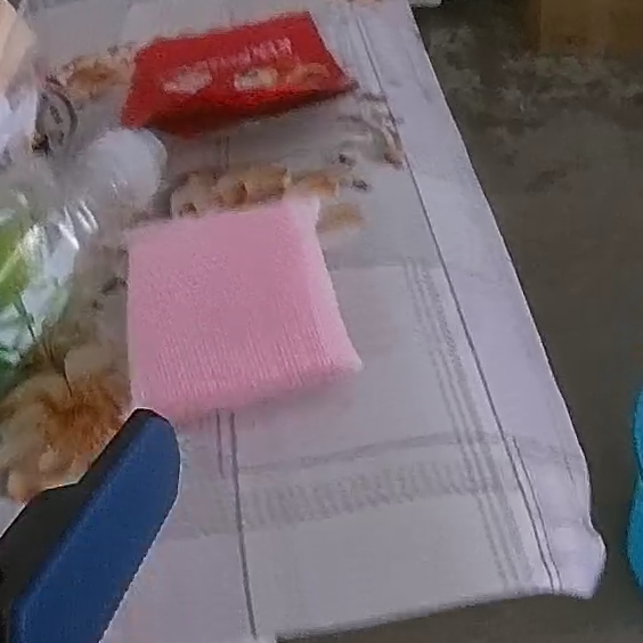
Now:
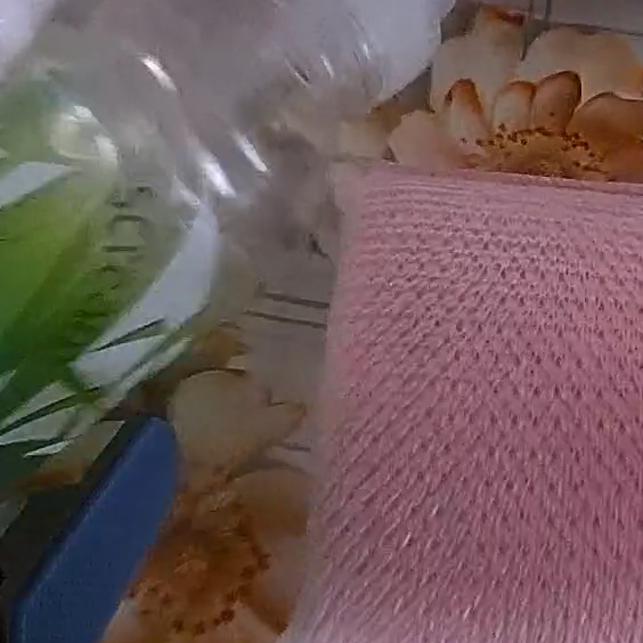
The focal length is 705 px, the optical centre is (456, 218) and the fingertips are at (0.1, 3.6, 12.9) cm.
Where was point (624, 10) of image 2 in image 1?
[267, 146]
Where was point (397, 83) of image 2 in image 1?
[146, 196]
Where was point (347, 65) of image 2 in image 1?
[121, 183]
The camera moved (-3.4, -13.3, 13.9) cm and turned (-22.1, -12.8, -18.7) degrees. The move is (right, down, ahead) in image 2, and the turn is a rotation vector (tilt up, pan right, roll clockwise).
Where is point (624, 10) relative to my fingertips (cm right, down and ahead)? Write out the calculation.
In image 1: (267, 146)
Lens distortion: significant, but it mostly cancels in the depth
With the camera's turn undone = (267, 146) rotated by (22.1, 12.8, 18.7) degrees = (498, -184)
Shift in y = -184 - 10 = -194 px
Pixels from centre = -184 - 218 = -402 px
Depth = (focal length * move down - pixels from centre * move ahead) / shift = (705 * (-13.3) - (-402) * 13.9) / (-194) = (-9376.5 - (-5587.8)) / (-194) = -3788.7 / (-194) = 19.5 cm
Right of the camera ~ 4.9 cm
Down from the camera ~ -6.1 cm
Offset = (right, down, depth) - fingertips = (4.9, -6.1, 19.5) - (0.1, 3.6, 12.9) = (4.8, -9.7, 6.6) cm
Is that point where the fingertips would close? no
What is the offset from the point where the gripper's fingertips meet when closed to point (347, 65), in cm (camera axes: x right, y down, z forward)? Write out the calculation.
In image 1: (121, 183)
Lens distortion: too large to triangulate
Estimated depth ~ 13.5 cm
Right of the camera = (x - centre x) * depth / focal length = (347 - 456) * 13.5 / 705 = -2.1 cm
Down from the camera = (y - centre y) * depth / focal length = (65 - 218) * 13.5 / 705 = -2.9 cm
Offset = (right, down, depth) - fingertips = (-2.1, -2.9, 13.5) - (0.1, 3.6, 12.9) = (-2.2, -6.5, 0.6) cm
Is that point where the fingertips would close? no
